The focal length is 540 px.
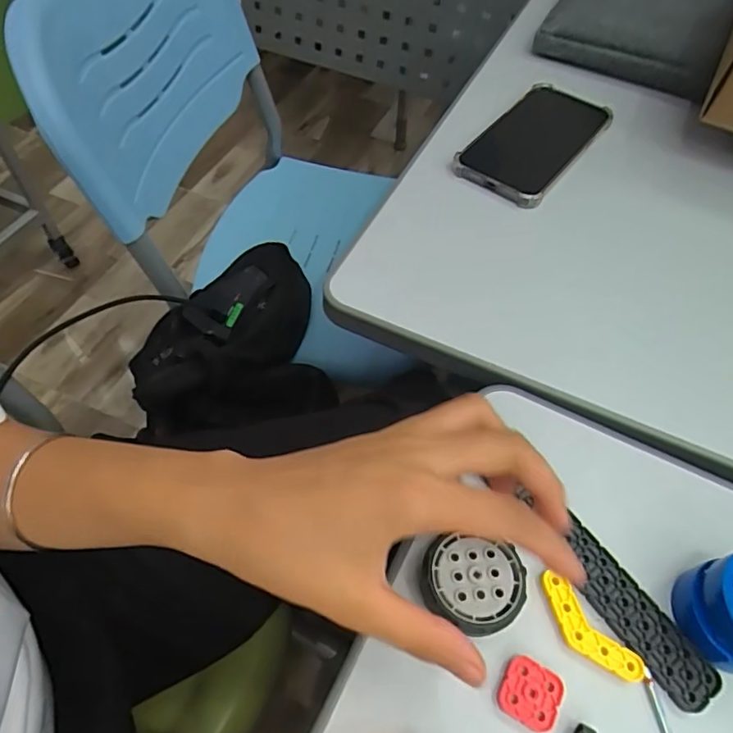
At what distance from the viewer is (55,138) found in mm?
482

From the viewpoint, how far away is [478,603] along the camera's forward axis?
9.97 inches

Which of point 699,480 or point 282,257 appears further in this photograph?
point 282,257

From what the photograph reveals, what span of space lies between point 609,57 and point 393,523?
581 millimetres

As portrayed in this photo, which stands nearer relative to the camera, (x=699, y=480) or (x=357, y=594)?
(x=357, y=594)

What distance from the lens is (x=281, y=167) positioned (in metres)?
0.912

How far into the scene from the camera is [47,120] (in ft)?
1.556

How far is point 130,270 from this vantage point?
1.215 metres

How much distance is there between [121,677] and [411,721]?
9.12 inches

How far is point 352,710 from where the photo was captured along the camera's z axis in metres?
0.241

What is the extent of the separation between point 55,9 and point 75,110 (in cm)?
10.9

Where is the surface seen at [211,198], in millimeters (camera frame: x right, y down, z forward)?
(-399, -433, 1387)

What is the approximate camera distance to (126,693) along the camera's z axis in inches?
14.45

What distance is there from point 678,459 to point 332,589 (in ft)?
0.741

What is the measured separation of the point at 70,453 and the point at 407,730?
0.213 m

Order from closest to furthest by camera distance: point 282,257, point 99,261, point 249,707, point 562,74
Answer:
point 249,707 → point 562,74 → point 282,257 → point 99,261

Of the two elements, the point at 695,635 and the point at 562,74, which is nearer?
the point at 695,635

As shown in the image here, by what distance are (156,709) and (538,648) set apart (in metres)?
0.377

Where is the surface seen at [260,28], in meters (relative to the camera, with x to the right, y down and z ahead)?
(-0.238, -0.758, 1.211)

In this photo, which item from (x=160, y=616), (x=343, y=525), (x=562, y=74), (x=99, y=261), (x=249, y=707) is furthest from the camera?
(x=99, y=261)

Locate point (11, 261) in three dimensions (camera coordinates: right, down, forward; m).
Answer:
(-0.759, -0.223, 1.154)

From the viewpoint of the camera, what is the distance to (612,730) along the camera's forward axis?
24.1cm

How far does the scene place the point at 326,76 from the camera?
165.7cm
